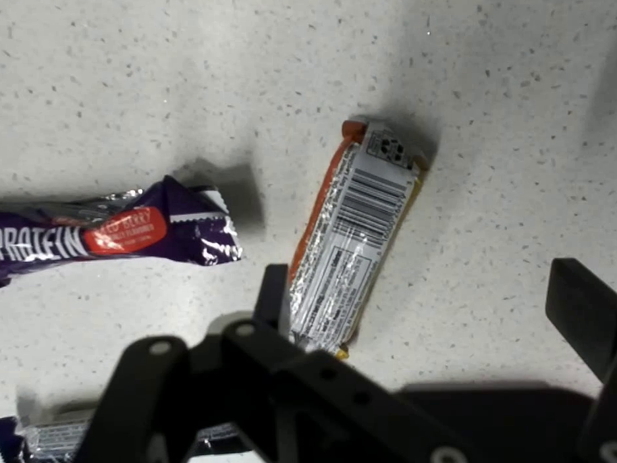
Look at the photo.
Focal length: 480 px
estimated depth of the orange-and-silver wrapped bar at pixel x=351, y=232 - 222 mm
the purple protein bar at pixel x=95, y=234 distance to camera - 224 mm
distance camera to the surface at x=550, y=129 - 223 mm
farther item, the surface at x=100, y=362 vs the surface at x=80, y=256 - The surface at x=100, y=362
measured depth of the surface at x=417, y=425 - 75 mm
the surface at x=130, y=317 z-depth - 278 mm
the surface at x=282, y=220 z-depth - 251 mm
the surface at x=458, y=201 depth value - 239 mm
